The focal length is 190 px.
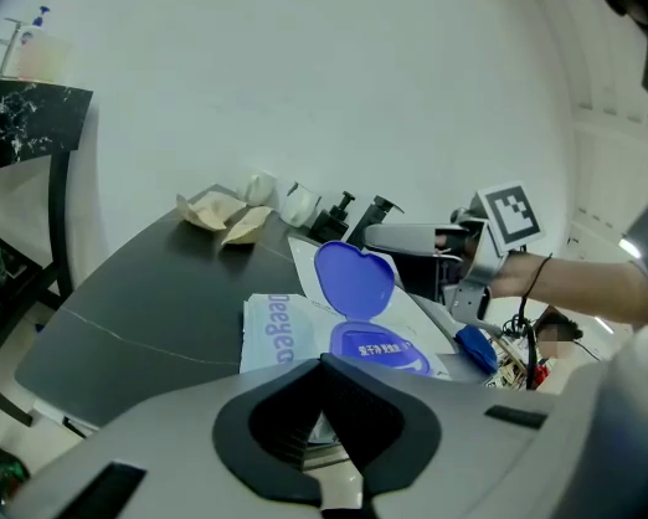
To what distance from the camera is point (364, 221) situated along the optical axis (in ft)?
1.707

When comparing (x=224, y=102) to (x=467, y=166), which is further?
(x=467, y=166)

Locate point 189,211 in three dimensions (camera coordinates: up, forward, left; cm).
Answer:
(5.4, 17.5, 14.7)

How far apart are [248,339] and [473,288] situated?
7.99 inches

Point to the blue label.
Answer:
(376, 348)

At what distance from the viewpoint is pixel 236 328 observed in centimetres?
12.2

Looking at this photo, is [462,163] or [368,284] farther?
[462,163]

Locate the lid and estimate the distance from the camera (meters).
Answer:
(353,276), 0.200 meters

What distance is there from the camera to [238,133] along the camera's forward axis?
35.7 cm

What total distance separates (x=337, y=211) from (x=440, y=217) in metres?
0.427

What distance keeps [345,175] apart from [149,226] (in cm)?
44.6

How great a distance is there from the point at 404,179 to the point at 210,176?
1.736 feet

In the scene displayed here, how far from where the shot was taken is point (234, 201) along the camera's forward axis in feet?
0.912

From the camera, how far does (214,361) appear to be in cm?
9.1

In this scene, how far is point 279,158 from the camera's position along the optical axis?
0.412m

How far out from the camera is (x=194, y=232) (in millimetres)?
185

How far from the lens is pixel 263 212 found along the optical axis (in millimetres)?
331

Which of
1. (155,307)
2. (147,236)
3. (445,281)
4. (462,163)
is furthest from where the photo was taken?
(462,163)

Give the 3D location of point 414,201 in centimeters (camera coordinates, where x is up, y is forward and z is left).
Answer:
(19.0, 57.1, -29.4)
